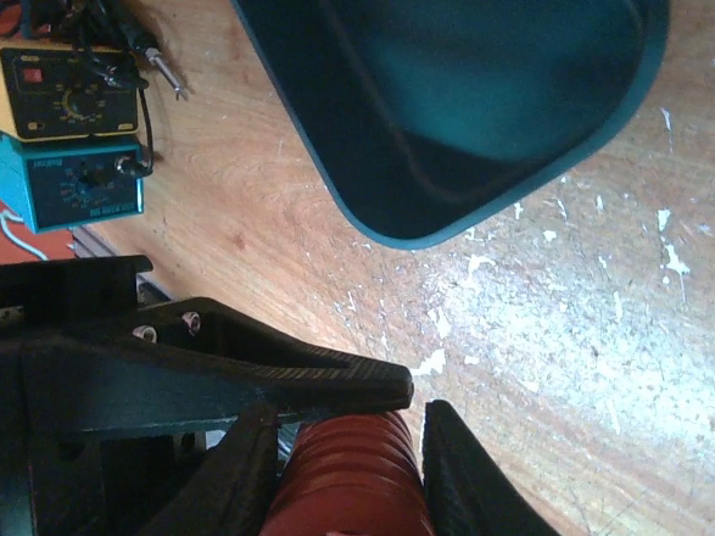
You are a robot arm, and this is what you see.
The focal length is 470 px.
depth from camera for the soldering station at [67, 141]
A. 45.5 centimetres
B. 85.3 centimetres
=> A. 45.5 centimetres
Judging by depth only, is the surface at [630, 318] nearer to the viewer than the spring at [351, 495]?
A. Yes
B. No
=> B. No
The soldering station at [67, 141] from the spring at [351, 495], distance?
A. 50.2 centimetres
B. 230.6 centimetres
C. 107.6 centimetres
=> A. 50.2 centimetres
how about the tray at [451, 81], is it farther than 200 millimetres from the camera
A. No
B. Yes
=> B. Yes
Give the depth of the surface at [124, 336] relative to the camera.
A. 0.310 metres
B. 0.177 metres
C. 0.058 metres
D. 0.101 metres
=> D. 0.101 metres
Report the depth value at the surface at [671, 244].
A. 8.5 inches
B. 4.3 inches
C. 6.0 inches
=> A. 8.5 inches
